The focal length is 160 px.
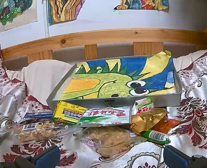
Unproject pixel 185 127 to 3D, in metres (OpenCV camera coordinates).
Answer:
(0.140, 0.071, 0.239)

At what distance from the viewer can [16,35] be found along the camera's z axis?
2.183 feet

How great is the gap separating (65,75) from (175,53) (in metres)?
0.437

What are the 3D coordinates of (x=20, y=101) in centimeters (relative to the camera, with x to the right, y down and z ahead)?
(-25.1, 4.4, 43.4)

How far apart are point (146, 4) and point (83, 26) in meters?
0.285

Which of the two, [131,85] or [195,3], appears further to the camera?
[195,3]

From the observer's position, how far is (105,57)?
62.8 cm

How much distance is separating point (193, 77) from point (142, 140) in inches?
10.95

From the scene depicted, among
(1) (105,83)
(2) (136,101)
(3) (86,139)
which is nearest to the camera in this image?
(3) (86,139)

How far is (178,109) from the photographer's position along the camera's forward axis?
324mm

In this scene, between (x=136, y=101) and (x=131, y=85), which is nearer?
(x=136, y=101)

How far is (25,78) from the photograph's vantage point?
541 mm

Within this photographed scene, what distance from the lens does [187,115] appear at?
280 millimetres

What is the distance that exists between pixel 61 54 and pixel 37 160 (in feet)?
1.925

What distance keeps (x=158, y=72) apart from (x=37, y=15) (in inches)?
22.29

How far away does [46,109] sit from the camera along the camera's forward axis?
1.438 feet

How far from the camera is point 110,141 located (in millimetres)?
246

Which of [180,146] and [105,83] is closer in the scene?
[180,146]

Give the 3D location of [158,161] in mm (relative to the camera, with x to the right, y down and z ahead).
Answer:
(75, 104, 190)

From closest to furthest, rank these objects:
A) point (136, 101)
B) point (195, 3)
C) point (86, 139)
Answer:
point (86, 139) < point (136, 101) < point (195, 3)

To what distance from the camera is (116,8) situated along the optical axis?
61.6 centimetres

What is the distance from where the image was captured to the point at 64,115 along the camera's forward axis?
32.7 centimetres

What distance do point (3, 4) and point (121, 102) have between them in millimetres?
757
